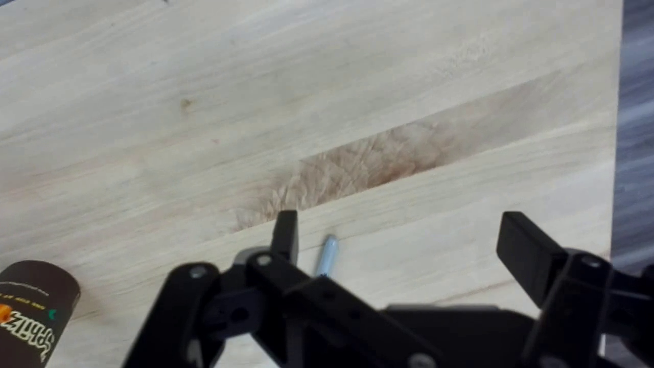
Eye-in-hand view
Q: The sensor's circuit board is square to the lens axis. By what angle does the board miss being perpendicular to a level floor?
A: about 61 deg
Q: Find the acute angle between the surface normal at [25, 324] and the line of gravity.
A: about 83 deg
